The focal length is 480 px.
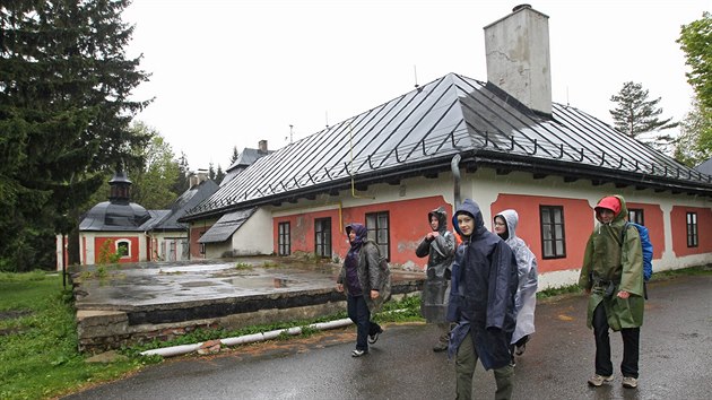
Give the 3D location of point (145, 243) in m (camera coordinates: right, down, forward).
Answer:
(-17.18, 3.55, 38.88)

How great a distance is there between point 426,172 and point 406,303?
3.00 meters

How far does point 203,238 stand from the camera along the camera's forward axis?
1928cm

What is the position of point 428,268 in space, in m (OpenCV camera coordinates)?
(0.92, 0.86, 5.99)

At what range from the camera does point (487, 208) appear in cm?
1009

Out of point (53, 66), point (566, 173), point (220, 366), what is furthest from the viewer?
point (53, 66)

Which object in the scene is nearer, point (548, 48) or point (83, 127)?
point (83, 127)

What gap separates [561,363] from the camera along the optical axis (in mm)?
5348

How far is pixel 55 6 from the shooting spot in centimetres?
1738

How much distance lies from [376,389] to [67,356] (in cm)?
390

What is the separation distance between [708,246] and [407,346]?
50.8 feet

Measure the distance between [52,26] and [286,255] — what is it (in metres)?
10.6

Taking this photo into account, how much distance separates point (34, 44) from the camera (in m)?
13.6

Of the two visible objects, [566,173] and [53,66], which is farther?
[53,66]

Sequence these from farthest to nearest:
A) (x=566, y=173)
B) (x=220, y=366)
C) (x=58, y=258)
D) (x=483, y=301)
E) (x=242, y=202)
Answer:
(x=58, y=258) > (x=242, y=202) > (x=566, y=173) > (x=220, y=366) > (x=483, y=301)

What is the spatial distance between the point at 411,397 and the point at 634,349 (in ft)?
6.87

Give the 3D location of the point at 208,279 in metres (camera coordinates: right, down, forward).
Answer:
(-3.25, 1.76, 10.51)

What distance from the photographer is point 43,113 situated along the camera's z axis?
12203 mm

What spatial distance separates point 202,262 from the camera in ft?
54.9

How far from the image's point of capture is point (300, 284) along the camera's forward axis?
8875mm

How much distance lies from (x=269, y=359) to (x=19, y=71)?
11.6 meters

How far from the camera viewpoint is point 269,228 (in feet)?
59.2

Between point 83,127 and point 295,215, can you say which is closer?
point 83,127
